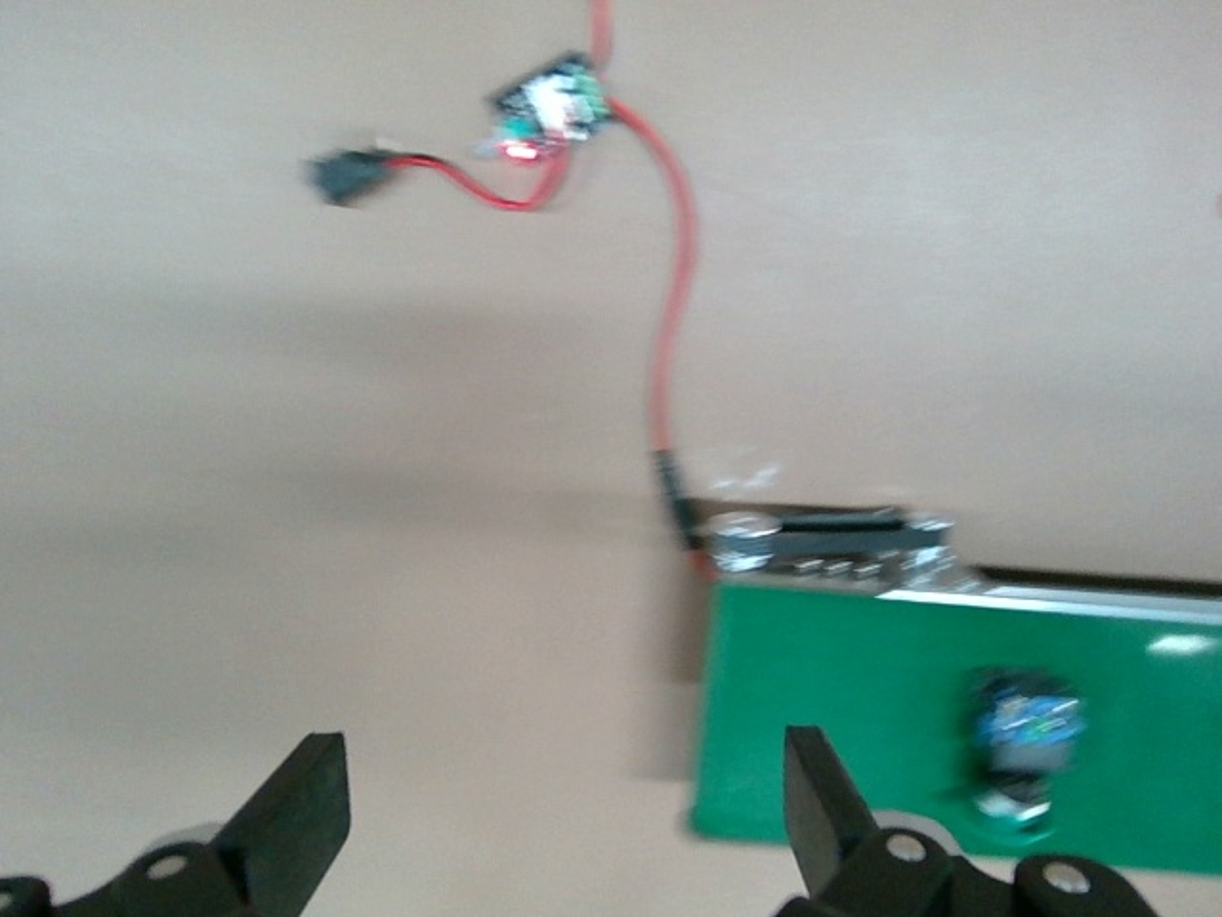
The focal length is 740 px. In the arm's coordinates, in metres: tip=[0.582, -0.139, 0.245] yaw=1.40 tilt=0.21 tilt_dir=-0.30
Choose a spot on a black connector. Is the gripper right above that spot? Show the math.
Black connector: at (346, 176)
Spot straight below the gripper: (609, 446)
Gap right in the picture ~ -0.125 m
Gap up in the picture ~ 0.142 m
Picture right, in the arm's axes = (cos(yaw), sin(yaw)) = (cos(1.40), sin(1.40)) = (0.170, 0.985)
Picture up, in the arm's axes = (-sin(yaw), cos(yaw)) = (-0.985, 0.170)
Move = gap right * picture right + gap up * picture up = -0.125 * (0.170, 0.985) + 0.142 * (-0.985, 0.170) = (-0.161, -0.099) m
Target = tip + move = (0.582, -0.139) + (-0.161, -0.099) = (0.421, -0.238) m
Distance to move = sqrt((-0.161)**2 + (-0.099)**2) = 0.189 m
Lined up (within 0.02 m)? 0.189 >= 0.02, so no
